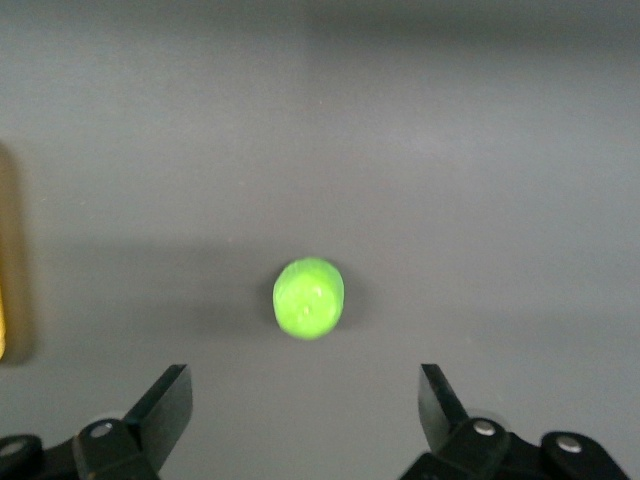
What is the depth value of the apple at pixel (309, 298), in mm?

Around 354 mm.

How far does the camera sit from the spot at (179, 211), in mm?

418 mm, roughly.

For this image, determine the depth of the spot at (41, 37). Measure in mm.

I'd estimate 386 mm.

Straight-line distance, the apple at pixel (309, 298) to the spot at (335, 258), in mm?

That's roughly 83 mm.

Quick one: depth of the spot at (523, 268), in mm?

Somewhere near 425 mm.

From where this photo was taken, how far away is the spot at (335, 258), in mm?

Roughly 425 mm from the viewpoint.

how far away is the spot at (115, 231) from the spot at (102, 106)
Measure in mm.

The distance is about 131 mm.

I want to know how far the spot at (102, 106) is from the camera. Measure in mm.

It's roughly 397 mm from the lens.

